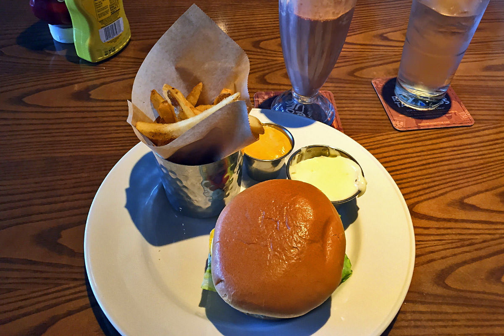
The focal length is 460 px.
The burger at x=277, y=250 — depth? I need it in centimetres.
32.4
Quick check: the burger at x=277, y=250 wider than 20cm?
no
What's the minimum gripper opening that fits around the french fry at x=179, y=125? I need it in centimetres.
1.0
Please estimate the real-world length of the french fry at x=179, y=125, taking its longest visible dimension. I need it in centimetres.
7.8
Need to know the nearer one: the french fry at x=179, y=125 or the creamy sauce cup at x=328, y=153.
french fry
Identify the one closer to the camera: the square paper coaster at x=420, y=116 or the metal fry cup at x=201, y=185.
metal fry cup
